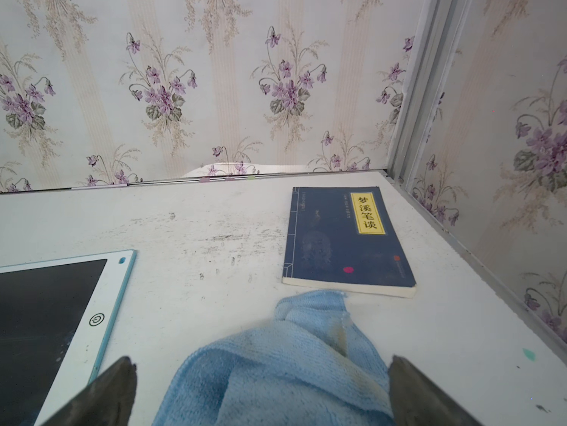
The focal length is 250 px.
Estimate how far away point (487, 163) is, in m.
0.333
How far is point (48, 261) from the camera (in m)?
0.302
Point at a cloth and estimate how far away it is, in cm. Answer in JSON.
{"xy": [283, 377], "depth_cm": 15.2}
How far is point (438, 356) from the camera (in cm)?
20.5
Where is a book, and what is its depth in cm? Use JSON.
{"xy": [347, 235], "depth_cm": 31.0}
